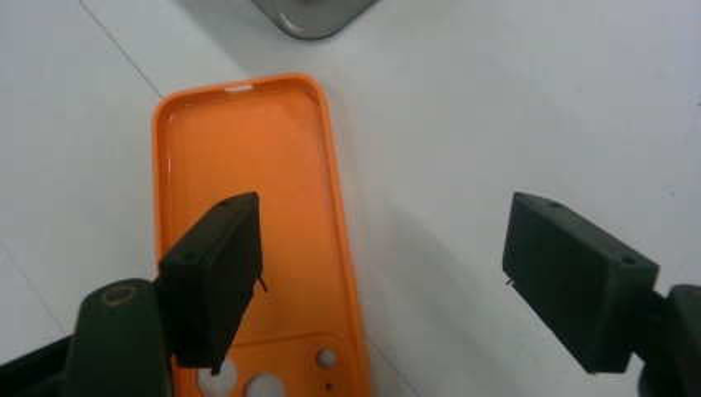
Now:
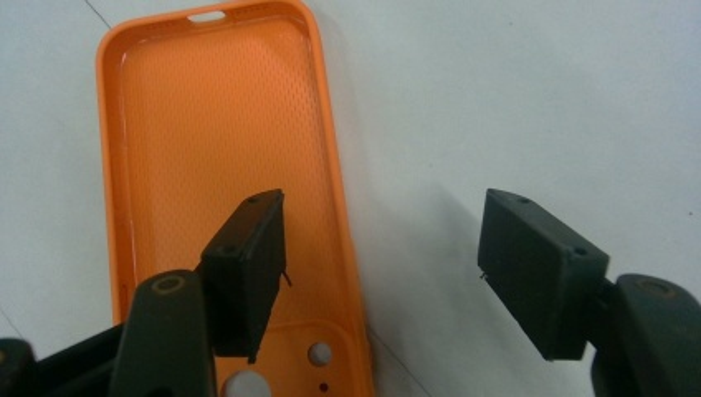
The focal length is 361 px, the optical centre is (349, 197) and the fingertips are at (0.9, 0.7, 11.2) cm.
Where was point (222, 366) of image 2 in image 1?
[241, 369]
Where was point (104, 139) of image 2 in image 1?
[156, 182]
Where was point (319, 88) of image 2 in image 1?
[326, 142]
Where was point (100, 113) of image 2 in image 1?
[153, 161]
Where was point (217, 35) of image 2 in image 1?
[246, 101]
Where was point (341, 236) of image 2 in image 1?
[343, 259]
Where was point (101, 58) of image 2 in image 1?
[156, 119]
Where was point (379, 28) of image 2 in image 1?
[373, 97]
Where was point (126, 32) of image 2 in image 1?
[176, 99]
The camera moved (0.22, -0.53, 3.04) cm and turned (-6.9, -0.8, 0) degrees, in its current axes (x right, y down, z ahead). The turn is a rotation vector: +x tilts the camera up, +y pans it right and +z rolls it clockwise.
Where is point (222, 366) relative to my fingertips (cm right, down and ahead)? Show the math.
In image 1: (241, 369)
Lens distortion: small
Without the rotation = (241, 369) rotated by (6.9, 0.8, 0) degrees = (251, 318)
Disparity in y = 318 - 366 = -48 px
Pixels from centre = 318 - 197 = 121 px
Depth = (focal length * move down - pixels from centre * move ahead) / disparity = (361 * (-0.53) - 121 * 3.04) / (-48) = (-191.33 - 367.84) / (-48) = -559.17 / (-48) = 11.6 cm
Right of the camera = (x - centre x) * depth / focal length = (222 - 349) * 11.6 / 361 = -4.1 cm
Down from the camera = (y - centre y) * depth / focal length = (366 - 197) * 11.6 / 361 = 5.4 cm
From the fingertips = (right, down, depth) - fingertips = (-4.1, 5.4, 11.6) - (0.9, 0.7, 11.2) = (-5.0, 4.7, 0.4) cm
Is that point where the fingertips would close? no
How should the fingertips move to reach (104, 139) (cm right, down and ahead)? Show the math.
In image 1: (156, 182)
Lens distortion: small
Without the rotation = (156, 182) rotated by (6.9, 0.8, 0) degrees = (160, 138)
Disparity in x = 160 - 104 = 56 px
Pixels from centre = 160 - 349 = -189 px
Depth = (focal length * move right - pixels from centre * move ahead) / disparity = (361 * 0.22 - (-189) * 3.04) / 56 = (79.42 - (-574.56)) / 56 = 653.98 / 56 = 11.7 cm
Right of the camera = (x - centre x) * depth / focal length = (104 - 349) * 11.7 / 361 = -7.9 cm
Down from the camera = (y - centre y) * depth / focal length = (139 - 197) * 11.7 / 361 = -1.9 cm
From the fingertips = (right, down, depth) - fingertips = (-7.9, -1.9, 11.7) - (0.9, 0.7, 11.2) = (-8.8, -2.6, 0.5) cm
Is that point where the fingertips would close? no
